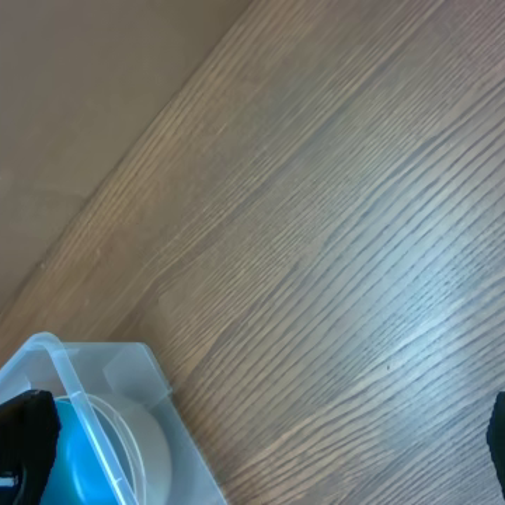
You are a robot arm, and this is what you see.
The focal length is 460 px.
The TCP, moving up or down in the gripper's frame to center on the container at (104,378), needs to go 256 millimetres down.
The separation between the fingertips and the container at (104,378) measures 442 millimetres.
